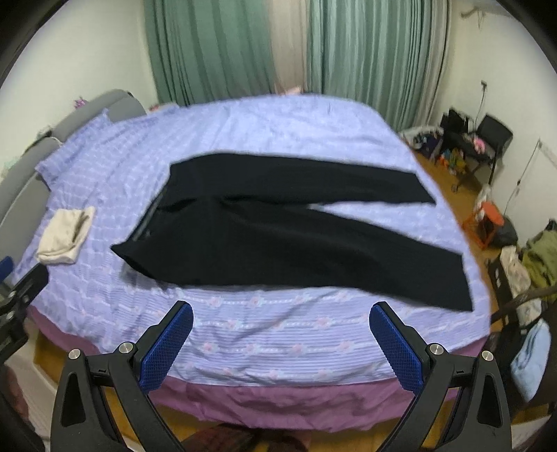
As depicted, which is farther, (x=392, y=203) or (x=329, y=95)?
(x=329, y=95)

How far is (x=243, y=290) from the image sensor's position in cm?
36.6

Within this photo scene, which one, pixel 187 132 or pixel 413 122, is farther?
pixel 413 122

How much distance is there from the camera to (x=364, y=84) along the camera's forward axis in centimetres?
153.6

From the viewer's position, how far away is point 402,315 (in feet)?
1.076

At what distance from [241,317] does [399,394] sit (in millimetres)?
332

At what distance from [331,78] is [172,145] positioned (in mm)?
1595

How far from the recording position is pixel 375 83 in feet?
4.965

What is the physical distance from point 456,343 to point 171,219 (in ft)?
2.205

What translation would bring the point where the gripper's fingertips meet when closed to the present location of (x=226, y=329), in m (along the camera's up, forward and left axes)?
(-0.113, 0.196, 0.097)

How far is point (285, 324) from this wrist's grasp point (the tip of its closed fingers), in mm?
228

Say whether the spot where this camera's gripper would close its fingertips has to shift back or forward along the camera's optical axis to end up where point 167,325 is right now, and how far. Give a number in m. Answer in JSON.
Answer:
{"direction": "back", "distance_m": 0.044}

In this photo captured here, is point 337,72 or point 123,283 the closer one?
point 123,283

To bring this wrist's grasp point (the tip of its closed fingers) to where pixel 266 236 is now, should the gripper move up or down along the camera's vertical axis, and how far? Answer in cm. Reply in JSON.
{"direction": "up", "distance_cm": 4.0}

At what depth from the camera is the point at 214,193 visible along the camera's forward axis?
1.678 ft

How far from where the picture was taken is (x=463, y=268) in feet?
1.288

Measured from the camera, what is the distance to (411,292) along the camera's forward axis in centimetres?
35.2

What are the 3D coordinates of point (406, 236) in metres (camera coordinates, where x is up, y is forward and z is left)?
(0.003, 0.440, -0.276)

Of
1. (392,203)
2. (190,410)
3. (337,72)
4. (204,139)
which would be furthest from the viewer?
(337,72)

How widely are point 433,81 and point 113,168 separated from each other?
258.1 cm

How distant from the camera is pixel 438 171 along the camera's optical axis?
1.512m

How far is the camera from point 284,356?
30.2 cm

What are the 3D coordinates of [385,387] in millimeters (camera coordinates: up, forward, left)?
(-266, 287, -179)

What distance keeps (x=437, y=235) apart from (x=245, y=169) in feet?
1.779

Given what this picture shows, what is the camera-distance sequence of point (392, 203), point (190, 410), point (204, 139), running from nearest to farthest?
point (190, 410) → point (392, 203) → point (204, 139)

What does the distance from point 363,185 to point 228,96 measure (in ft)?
6.094

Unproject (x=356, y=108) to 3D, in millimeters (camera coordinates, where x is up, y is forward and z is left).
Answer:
(745, 1037, -413)
